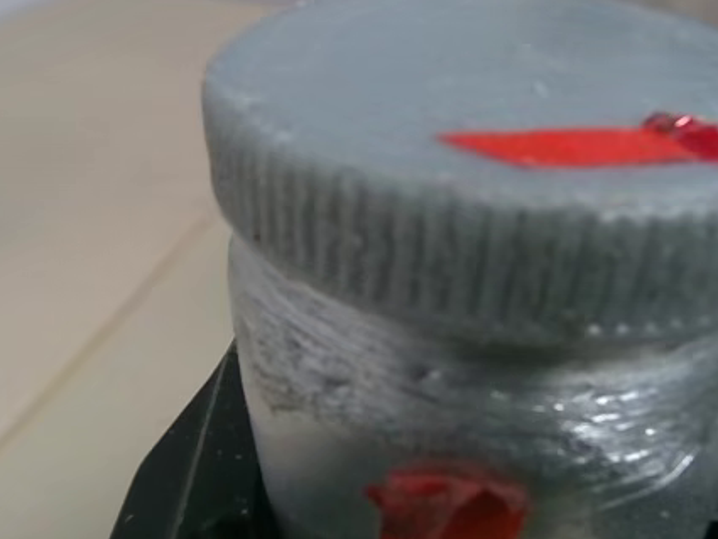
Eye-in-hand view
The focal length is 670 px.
Taking depth into account, pixel 441,499 and pixel 343,504 are 0.8 centimetres apart.
Pixel 441,499 sits 5.3 centimetres from the camera.
Checking pixel 2,441 against pixel 646,484, the one with less depth is pixel 646,484.
